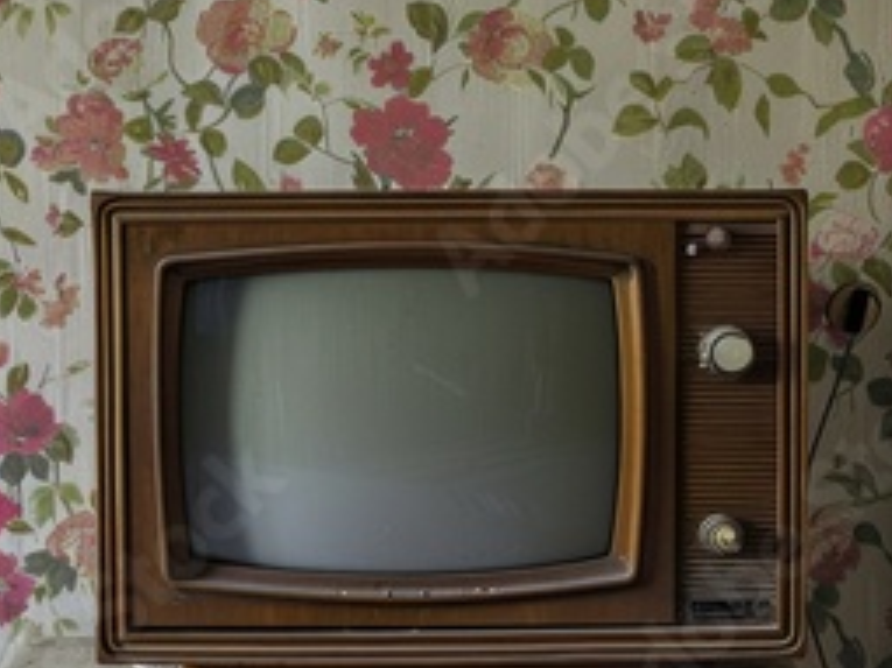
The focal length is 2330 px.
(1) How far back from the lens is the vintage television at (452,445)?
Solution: around 2.05 meters
